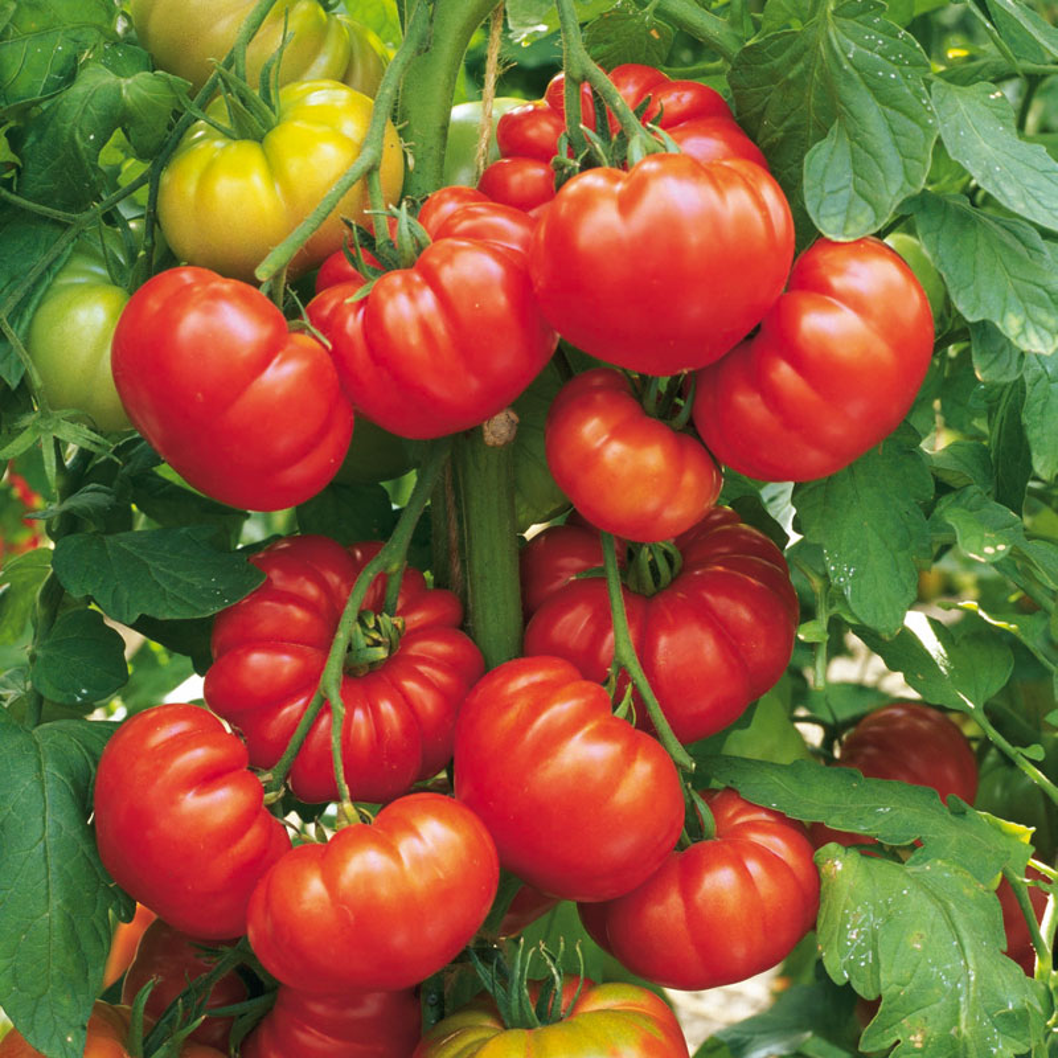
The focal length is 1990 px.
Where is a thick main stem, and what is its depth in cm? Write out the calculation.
Location: (489, 545)
Edge pixels: (479, 429), (497, 664)
Span in pixels = √((497 − 479)² + (664 − 429)²) = 236 px
Real span ≈ 8.5 cm
Distance from the camera = focal length × real span ÷ span in pixels = 1990 × 8.5 ÷ 236 = 71.7 cm
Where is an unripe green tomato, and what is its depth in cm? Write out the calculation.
Location: (81, 336)
Edge pixels: (78, 244), (99, 429)
Span in pixels = √((99 − 78)² + (429 − 244)²) = 186 px
Real span ≈ 6.6 cm
Distance from the camera = focal length × real span ÷ span in pixels = 1990 × 6.6 ÷ 186 = 70.6 cm
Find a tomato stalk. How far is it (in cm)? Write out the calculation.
Location: (352, 612)
Edge pixels: (275, 792), (442, 438)
Span in pixels = √((442 − 275)² + (792 − 438)²) = 391 px
Real span ≈ 13.5 cm
Distance from the camera = focal length × real span ÷ span in pixels = 1990 × 13.5 ÷ 391 = 68.7 cm
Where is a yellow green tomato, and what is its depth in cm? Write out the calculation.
Location: (271, 181)
Edge pixels: (165, 234), (388, 123)
Span in pixels = √((388 − 165)² + (234 − 123)²) = 249 px
Real span ≈ 8.4 cm
Distance from the camera = focal length × real span ÷ span in pixels = 1990 × 8.4 ÷ 249 = 67.1 cm
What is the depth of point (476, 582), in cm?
72.4
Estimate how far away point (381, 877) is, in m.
0.61
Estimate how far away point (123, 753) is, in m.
0.66
